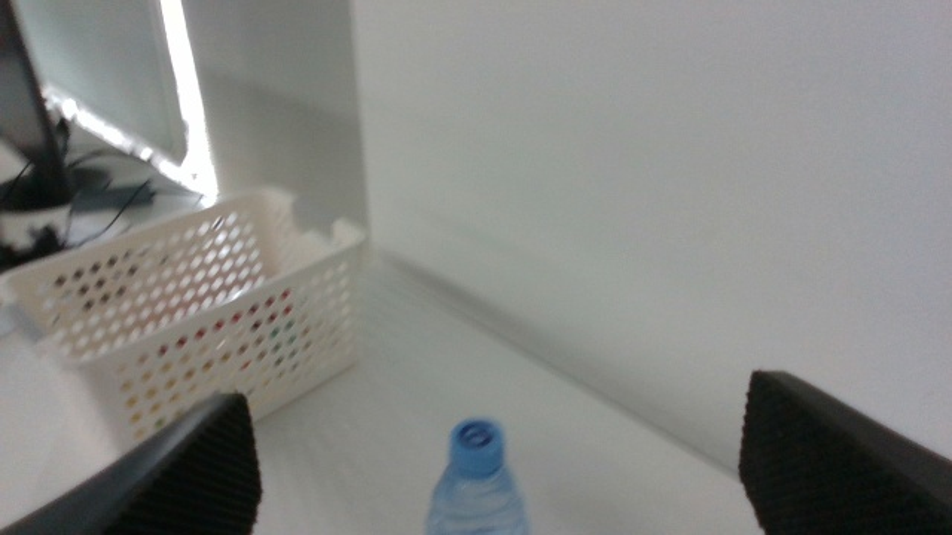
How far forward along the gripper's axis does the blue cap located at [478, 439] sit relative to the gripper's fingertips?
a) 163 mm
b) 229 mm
b
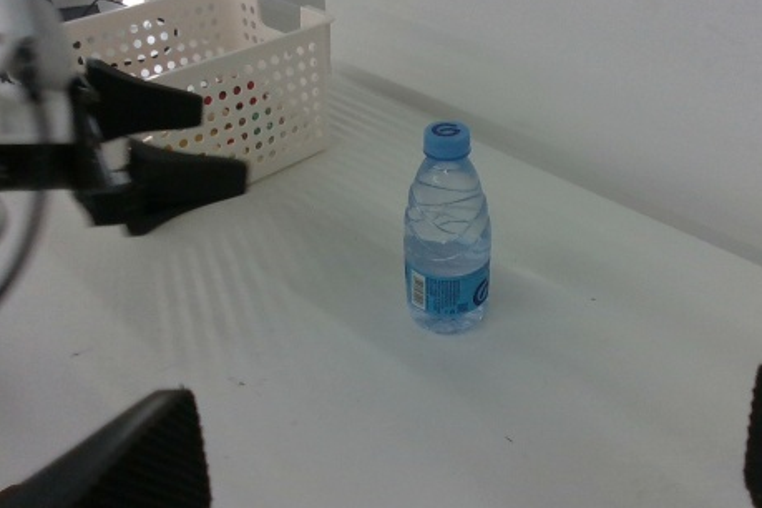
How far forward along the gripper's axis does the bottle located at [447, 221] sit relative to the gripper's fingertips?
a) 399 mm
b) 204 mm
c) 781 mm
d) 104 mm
a
